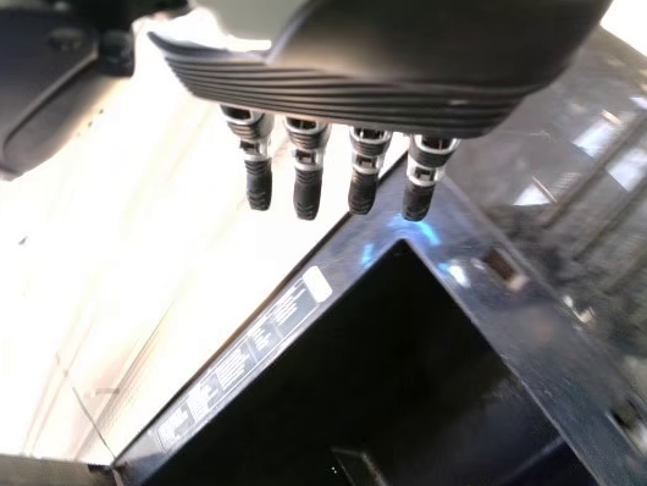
In three-dimensional space, how far apart are the point at 248,449 and the point at 327,294? A straight line from the point at 248,449 to the point at 327,294 would be 7.7 inches long.
In three-dimensional space, how far apart are the point at 324,331 and the point at 149,437? A straight line from the point at 324,331 to the point at 149,437 would be 7.2 inches long.
In three-dimensional space, how far apart are the point at 84,482 and the point at 559,130? A straight line from the point at 84,482 to the point at 559,130 would be 15.6 inches long.
What depth would a depth sensor at the camera report for the point at 84,482? The camera is separated from the point at 84,482 by 12.1 inches.
which is nearer, the point at 327,294 or the point at 248,449 Comparing the point at 327,294 with the point at 248,449, the nearer to the camera is the point at 327,294.
Between the point at 149,437 and the point at 559,130, which is nearer the lens? Comparing the point at 559,130 with the point at 149,437, the nearer to the camera is the point at 559,130.
The point at 460,217 is how far from the camera? The point at 460,217 has a depth from the camera of 8.0 inches.
What's the depth to the point at 324,331? The camera depth at the point at 324,331 is 10.4 inches.
